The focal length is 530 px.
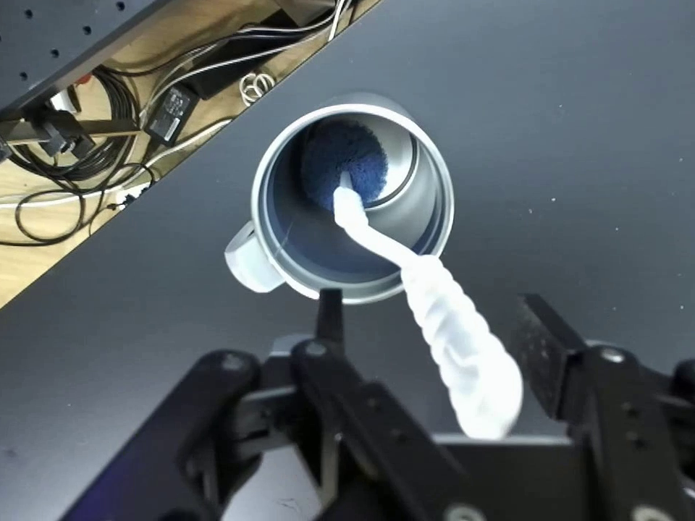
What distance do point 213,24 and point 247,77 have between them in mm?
127

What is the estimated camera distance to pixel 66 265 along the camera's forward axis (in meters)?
0.48

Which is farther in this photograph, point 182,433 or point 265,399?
point 265,399

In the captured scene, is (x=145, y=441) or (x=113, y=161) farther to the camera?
(x=113, y=161)

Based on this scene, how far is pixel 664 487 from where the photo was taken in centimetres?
7.6

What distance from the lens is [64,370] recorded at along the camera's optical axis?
1.689 ft

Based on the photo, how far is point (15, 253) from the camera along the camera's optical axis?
1.30 meters

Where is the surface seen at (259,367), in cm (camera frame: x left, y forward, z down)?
(2.0, 12.1, 2.5)

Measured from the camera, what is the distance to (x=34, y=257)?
129.8cm

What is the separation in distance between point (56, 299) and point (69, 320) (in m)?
0.02

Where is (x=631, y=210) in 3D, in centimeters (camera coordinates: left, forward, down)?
(-23.4, 44.4, -4.1)

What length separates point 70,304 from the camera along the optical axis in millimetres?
494

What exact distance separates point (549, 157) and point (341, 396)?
0.39 metres

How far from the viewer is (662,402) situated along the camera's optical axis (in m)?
0.11

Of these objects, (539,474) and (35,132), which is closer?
(539,474)

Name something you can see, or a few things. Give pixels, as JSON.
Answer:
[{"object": "white twisted handle", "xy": [461, 340]}]

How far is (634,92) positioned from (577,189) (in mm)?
83

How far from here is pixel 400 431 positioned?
0.294 feet
